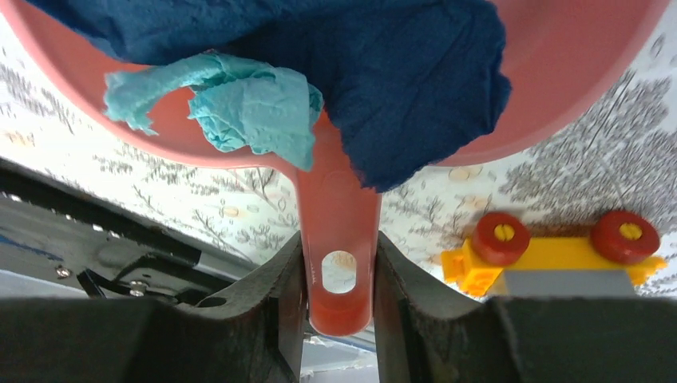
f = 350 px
What's the distance between the cyan wad at pixel (239, 104) and the toy-brick vehicle at pixel (559, 256)? Answer: 18.6 centimeters
Figure out the depth difference between the surface at (629, 104) and the closer pink dustpan at pixel (559, 96) Answer: 4.0 centimeters
What is the distance between the camera and the dark blue wad at pixel (415, 72)? Answer: 8.0 centimeters
